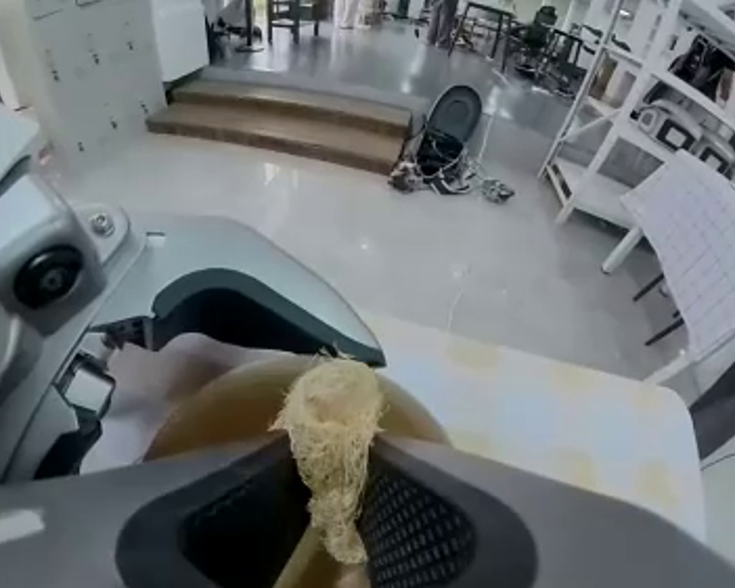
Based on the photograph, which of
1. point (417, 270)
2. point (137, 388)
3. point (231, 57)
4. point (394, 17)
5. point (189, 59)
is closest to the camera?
point (137, 388)

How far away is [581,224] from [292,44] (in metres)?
3.110

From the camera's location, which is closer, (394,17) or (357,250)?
(357,250)

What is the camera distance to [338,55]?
2502mm

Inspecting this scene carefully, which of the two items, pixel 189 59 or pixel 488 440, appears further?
pixel 189 59

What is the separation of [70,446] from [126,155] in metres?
2.280

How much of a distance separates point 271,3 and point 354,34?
1.159m

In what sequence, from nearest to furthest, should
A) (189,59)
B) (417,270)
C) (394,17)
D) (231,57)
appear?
(417,270)
(189,59)
(231,57)
(394,17)

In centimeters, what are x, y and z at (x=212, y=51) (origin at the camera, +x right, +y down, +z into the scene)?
(-134.5, -217.5, 217.3)

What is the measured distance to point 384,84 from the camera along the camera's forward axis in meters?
2.066

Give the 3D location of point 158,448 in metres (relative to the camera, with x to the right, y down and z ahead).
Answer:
(-0.076, 0.058, 0.096)

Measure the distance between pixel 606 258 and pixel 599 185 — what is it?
0.554 m

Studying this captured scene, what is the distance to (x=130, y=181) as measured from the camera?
143.4cm

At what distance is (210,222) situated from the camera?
0.107 meters

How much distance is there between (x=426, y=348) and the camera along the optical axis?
20.0cm

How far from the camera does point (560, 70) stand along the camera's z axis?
3613 mm

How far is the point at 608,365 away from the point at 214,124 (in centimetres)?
250.7

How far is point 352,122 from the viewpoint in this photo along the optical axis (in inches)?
71.62

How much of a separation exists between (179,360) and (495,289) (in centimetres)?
137.0

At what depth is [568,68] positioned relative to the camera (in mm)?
3605

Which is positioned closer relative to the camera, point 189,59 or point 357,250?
point 357,250

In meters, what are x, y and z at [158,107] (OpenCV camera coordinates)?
(-1.485, -1.342, 1.770)

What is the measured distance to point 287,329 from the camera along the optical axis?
0.411 feet
